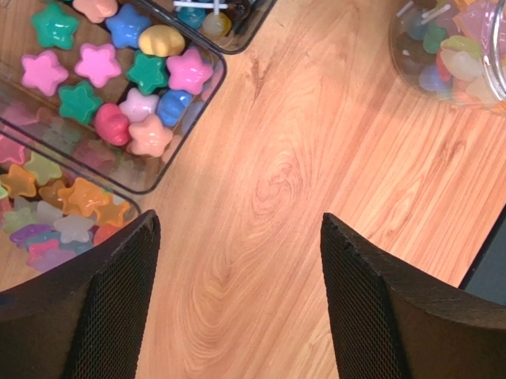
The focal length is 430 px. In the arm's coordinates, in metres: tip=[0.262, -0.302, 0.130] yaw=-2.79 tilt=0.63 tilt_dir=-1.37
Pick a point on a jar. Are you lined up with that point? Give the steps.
Jar: at (501, 28)
Where the gripper would land if it went straight down: (219, 148)
Gap right in the image ≈ 0.117 m
Gap up in the image ≈ 0.069 m
Image right, in the arm's axes = (cos(yaw), sin(yaw)) = (cos(-2.79), sin(-2.79)) = (-0.939, -0.344)
Image up, in the arm's axes = (-sin(yaw), cos(yaw)) = (0.344, -0.939)
Move = gap right × image right + gap up × image up = 0.117 × (-0.939, -0.344) + 0.069 × (0.344, -0.939) = (-0.086, -0.105) m
New position = tip + move = (0.262, -0.302) + (-0.086, -0.105) = (0.176, -0.407) m
Length of the move = √((-0.086)² + (-0.105)²) = 0.136 m
Lined up (within 0.02 m)? 0.136 ≥ 0.02, so no
